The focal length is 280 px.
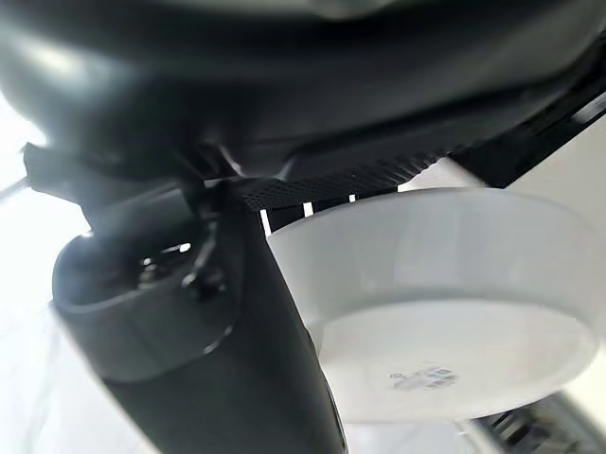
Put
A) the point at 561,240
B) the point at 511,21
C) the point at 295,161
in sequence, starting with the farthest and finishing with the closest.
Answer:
the point at 561,240
the point at 295,161
the point at 511,21

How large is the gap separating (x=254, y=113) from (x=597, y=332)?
124mm

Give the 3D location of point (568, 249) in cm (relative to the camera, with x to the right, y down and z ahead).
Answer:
(8.4, 0.4, 9.0)

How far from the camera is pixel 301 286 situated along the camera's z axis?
9.8 centimetres

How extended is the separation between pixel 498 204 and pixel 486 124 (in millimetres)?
36

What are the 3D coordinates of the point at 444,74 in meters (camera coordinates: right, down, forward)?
(0.025, -0.029, 0.051)

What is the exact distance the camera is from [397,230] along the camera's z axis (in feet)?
0.303

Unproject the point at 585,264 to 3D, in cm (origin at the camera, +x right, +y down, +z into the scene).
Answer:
(9.0, 0.9, 9.0)

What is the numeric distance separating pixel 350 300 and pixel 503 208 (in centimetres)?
5.5

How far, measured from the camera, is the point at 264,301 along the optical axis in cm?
6.3

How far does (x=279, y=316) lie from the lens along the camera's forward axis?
0.066 metres

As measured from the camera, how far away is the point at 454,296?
0.290 feet

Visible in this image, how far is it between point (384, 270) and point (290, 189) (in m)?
0.041

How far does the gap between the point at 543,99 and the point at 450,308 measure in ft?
0.196

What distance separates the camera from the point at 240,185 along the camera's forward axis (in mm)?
68

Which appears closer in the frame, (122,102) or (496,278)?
(122,102)

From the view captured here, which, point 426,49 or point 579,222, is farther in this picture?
point 579,222

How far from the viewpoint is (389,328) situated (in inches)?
3.81

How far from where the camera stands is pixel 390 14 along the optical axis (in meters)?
0.042

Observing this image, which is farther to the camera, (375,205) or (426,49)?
(375,205)

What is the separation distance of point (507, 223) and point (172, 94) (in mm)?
96

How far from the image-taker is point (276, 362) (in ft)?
0.208

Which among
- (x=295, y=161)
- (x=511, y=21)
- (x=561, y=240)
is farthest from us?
(x=561, y=240)
